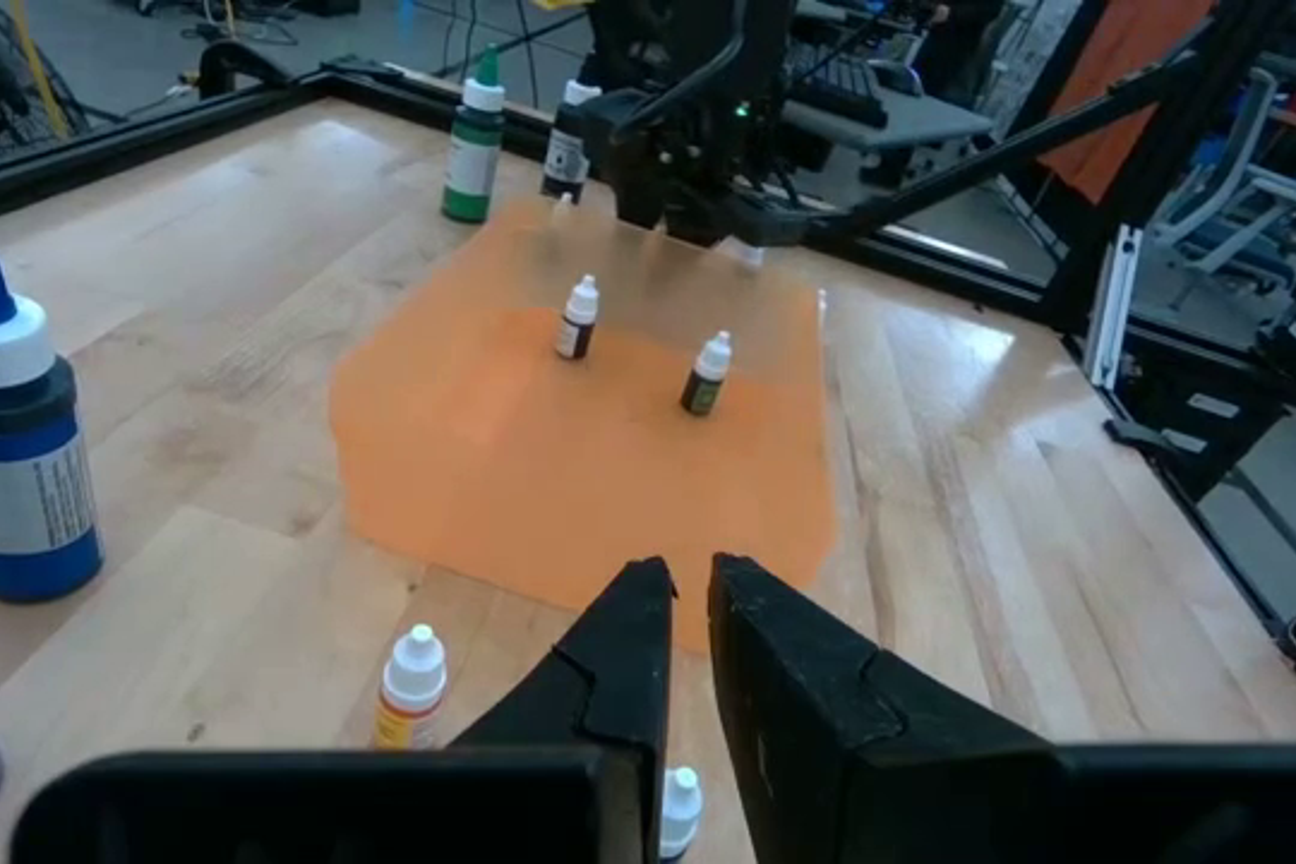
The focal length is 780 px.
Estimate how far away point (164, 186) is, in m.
0.496
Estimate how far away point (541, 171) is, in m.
0.716
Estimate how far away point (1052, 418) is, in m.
0.571
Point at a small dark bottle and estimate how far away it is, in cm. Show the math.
Pixel: (565, 169)
Edges: (559, 196), (584, 84)
Size in the image = sqrt((584 - 559)**2 + (196 - 84)**2) = 115 px
Real size ~ 8.9 cm
Depth = focal length * real size / size in the image = 780 * 8.9 / 115 = 60.4 cm
